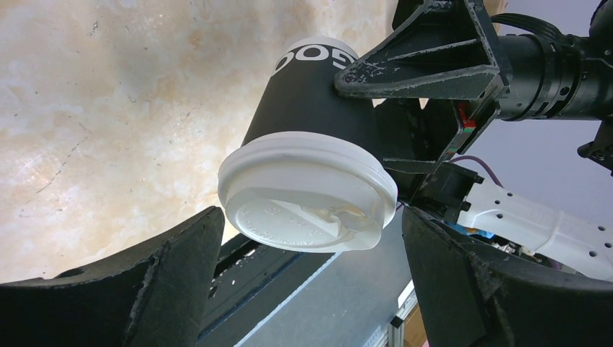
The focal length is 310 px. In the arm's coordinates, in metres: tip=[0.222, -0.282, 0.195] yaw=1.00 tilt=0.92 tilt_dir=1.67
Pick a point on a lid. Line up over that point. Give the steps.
Lid: at (309, 191)
Spot straight below the gripper: (311, 214)
Gap right in the image ≈ -0.008 m
Gap up in the image ≈ 0.016 m
Image right, in the arm's axes = (cos(yaw), sin(yaw)) = (cos(1.00), sin(1.00)) = (0.540, 0.841)
Image up, in the arm's axes = (-sin(yaw), cos(yaw)) = (-0.841, 0.540)
Move = gap right · image right + gap up · image up = -0.008 · (0.540, 0.841) + 0.016 · (-0.841, 0.540) = (-0.018, 0.002) m
New position = tip + move = (0.222, -0.282) + (-0.018, 0.002) = (0.204, -0.280) m
Distance to move = √((-0.018)² + 0.002²) = 0.018 m
Lined up before the move (within 0.02 m)? 0.018 < 0.02, so yes
